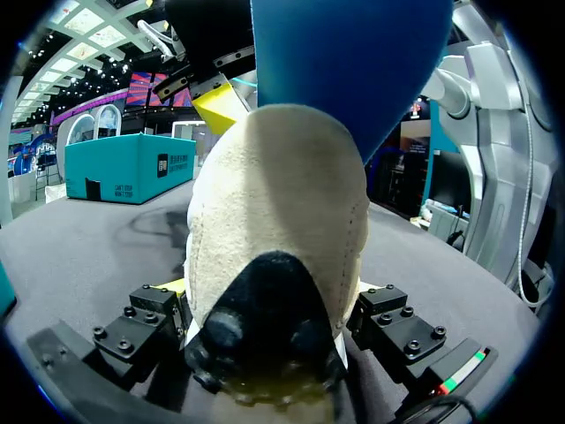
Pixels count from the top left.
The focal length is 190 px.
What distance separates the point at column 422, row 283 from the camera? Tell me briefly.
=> 6.0 in.
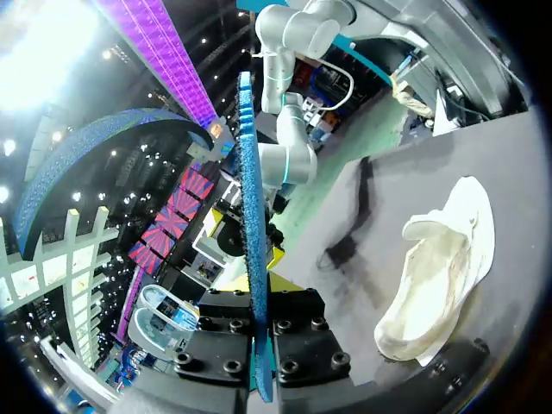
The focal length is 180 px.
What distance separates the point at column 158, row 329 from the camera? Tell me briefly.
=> 143.1 in.
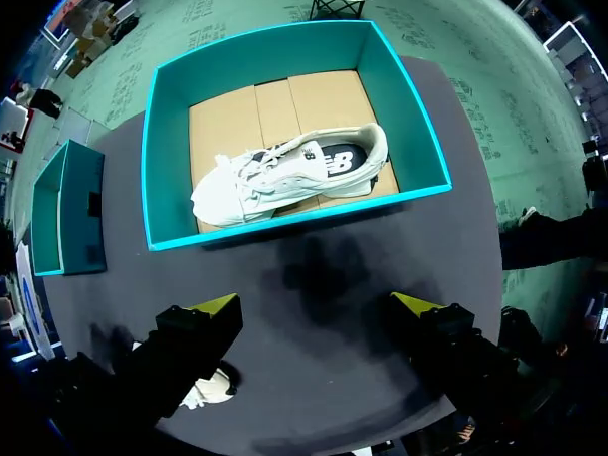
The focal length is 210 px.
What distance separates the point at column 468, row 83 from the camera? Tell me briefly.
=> 44.9 in.
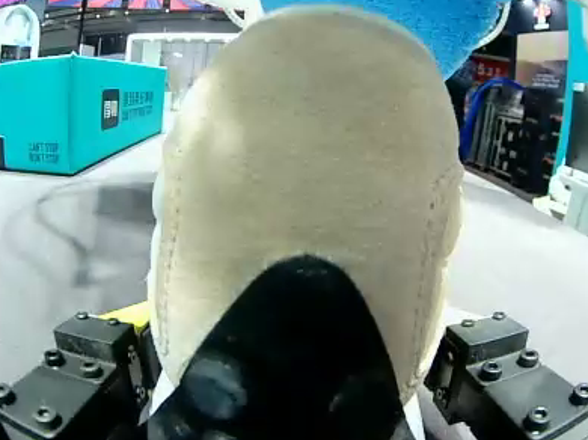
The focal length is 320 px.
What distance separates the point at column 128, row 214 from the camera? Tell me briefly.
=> 9.5 in.
